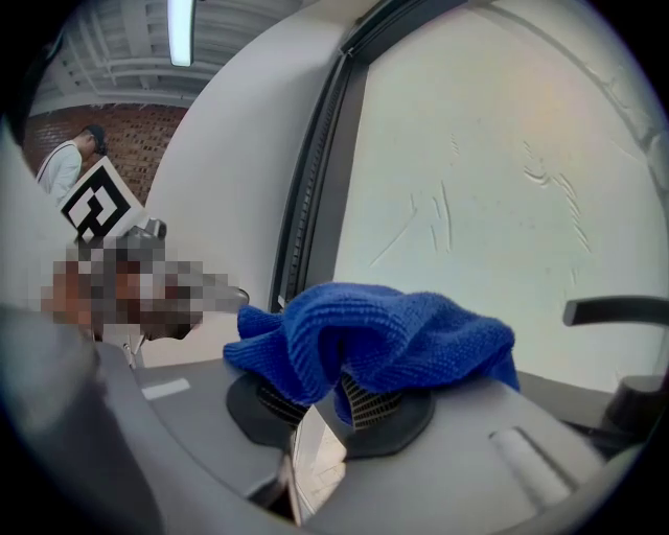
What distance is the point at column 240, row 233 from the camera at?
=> Maybe 11 in.
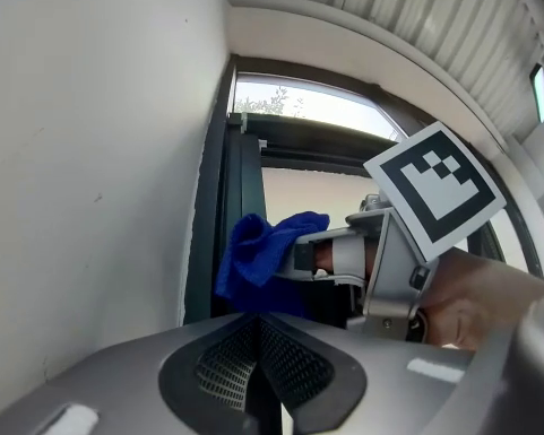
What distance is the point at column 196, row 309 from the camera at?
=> Maybe 5 in.
